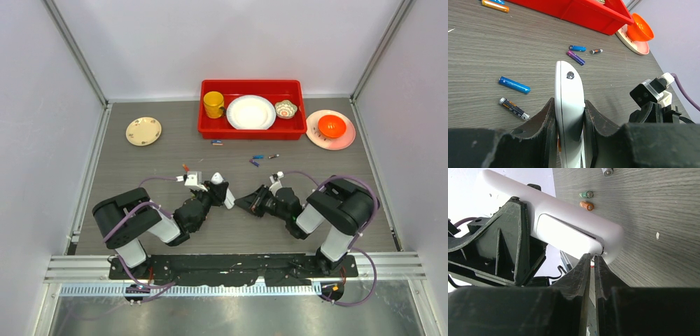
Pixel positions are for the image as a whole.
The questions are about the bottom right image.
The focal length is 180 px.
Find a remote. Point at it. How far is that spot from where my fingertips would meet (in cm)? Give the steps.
Where the fingertips would meet: at (591, 258), depth ≈ 14.9 cm
Remote: at (512, 189), depth ≈ 15.3 cm
Ahead = object depth − fingertip depth = 15.3 − 14.9 = 0.4 cm
Right of the fingertips ≈ -6.8 cm
Down from the fingertips ≈ -5.8 cm
Straight-line distance = √(ahead² + right² + down²) = √(0.4² + (-6.8)² + (-5.8)²) = 8.9 cm
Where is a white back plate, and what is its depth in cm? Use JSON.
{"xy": [562, 230], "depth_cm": 15.0}
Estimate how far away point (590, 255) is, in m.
0.149
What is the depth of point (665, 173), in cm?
11.2
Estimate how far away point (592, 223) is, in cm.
14.8
